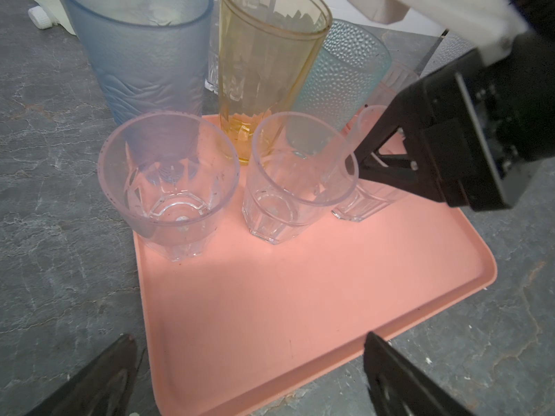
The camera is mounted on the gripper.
From the camera's view, is it untrue that the amber tumbler @ (265, 65) is not to the left of the blue tumbler @ (142, 61)?
a) yes b) no
b) no
After rotating the image 360 degrees, is the amber tumbler @ (265, 65) on the left or right of the blue tumbler @ (142, 61)?
a) left b) right
b) right
